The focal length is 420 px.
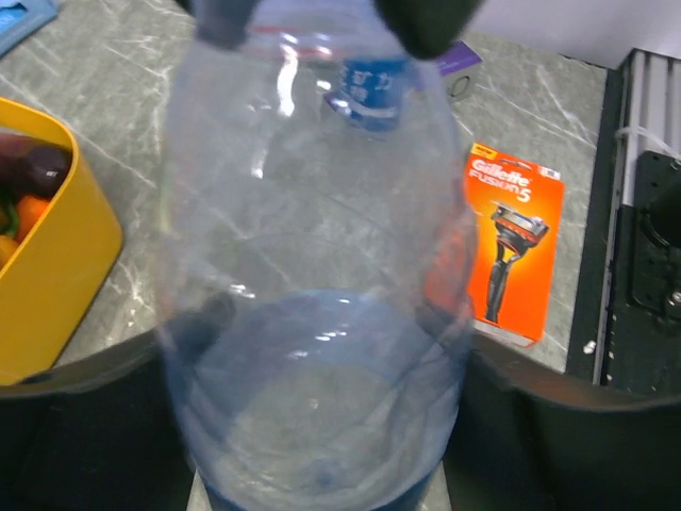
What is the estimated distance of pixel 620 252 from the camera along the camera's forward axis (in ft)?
1.343

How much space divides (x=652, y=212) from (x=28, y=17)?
74.6 cm

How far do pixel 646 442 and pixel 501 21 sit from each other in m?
0.677

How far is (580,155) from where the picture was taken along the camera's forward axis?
0.470 meters

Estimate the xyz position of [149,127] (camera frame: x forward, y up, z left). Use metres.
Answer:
(0.458, 0.145, 0.210)

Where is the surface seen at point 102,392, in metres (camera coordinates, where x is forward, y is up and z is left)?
(0.069, -0.022, 0.039)

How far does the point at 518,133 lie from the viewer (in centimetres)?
48.0

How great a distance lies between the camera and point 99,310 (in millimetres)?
360

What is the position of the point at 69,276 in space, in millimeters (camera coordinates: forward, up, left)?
(311, -14, 203)

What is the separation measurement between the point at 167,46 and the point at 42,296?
0.376 meters

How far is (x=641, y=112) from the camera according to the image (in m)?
0.504

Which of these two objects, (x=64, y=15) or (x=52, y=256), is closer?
(x=52, y=256)

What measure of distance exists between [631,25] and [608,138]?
0.583 feet

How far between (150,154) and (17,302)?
224 millimetres

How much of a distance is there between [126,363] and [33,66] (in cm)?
57.8

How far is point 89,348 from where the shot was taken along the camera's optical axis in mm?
344

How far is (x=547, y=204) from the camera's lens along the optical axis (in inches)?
16.03

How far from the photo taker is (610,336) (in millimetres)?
372

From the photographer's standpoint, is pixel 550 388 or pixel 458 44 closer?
pixel 550 388

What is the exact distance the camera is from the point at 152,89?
0.484 metres

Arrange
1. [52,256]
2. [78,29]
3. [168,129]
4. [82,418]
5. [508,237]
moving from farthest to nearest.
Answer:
1. [78,29]
2. [168,129]
3. [508,237]
4. [52,256]
5. [82,418]

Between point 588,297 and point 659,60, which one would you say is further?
point 659,60

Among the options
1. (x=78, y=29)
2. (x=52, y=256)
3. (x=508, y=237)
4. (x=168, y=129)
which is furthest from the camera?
(x=78, y=29)
